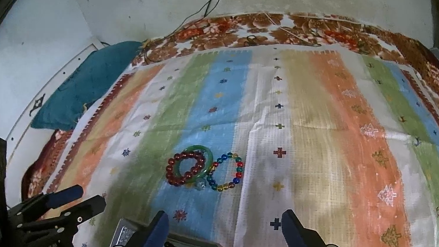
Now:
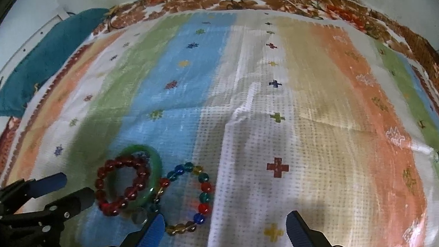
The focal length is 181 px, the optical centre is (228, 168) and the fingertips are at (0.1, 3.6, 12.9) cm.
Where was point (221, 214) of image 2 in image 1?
[248, 178]
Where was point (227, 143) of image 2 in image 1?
[251, 141]
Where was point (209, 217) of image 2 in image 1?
[242, 180]
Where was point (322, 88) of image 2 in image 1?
[310, 105]
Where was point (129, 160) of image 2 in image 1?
[191, 153]
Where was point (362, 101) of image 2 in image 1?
[341, 109]
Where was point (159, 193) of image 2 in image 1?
[212, 169]
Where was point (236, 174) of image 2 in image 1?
[256, 157]
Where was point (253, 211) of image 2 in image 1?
[266, 175]
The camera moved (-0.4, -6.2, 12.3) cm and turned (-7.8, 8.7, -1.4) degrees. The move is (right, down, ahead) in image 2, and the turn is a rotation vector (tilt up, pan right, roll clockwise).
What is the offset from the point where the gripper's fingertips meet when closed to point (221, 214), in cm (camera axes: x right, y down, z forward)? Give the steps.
Match in image 1: (248, 178)
Lens distortion: small
Without the rotation = (248, 178) rotated by (7.8, -8.7, 1.4) degrees = (220, 153)
Shift in y = 153 − 214 = -61 px
Pixels from centre = 153 − 168 = -15 px
Depth = (focal length × move down − pixels from centre × move ahead) / shift = (181 × (-6.2) − (-15) × 12.3) / (-61) = (-1122.2 − (-184.5)) / (-61) = -937.7 / (-61) = 15.4 cm
Right of the camera = (x − centre x) × depth / focal length = (221 − 228) × 15.4 / 181 = -0.6 cm
Down from the camera = (y − centre y) × depth / focal length = (214 − 168) × 15.4 / 181 = 3.9 cm
Offset = (right, down, depth) − fingertips = (-0.6, 3.9, 15.4) − (0.1, 3.6, 12.9) = (-0.7, 0.3, 2.5) cm
If I closed now, would that point be between the fingertips? no
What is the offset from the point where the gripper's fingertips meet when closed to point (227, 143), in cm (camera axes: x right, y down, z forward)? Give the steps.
Match in image 1: (251, 141)
Lens distortion: too large to triangulate
Estimated depth ≈ 17.5 cm
Right of the camera = (x − centre x) × depth / focal length = (227 − 228) × 17.5 / 181 = -0.1 cm
Down from the camera = (y − centre y) × depth / focal length = (143 − 168) × 17.5 / 181 = -2.4 cm
Offset = (right, down, depth) − fingertips = (-0.1, -2.4, 17.5) − (0.1, 3.6, 12.9) = (-0.2, -6.0, 4.6) cm
If I closed now, would that point be between the fingertips? no
